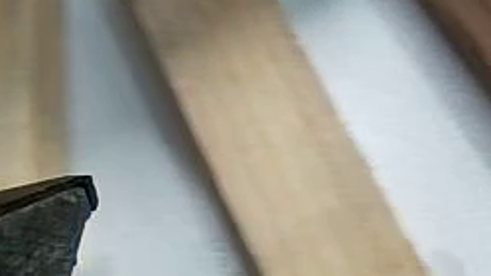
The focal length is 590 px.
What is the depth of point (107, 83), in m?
0.122
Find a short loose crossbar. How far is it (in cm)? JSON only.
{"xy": [269, 213], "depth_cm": 10.9}
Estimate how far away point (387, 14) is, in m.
0.135
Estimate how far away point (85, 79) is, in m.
0.122
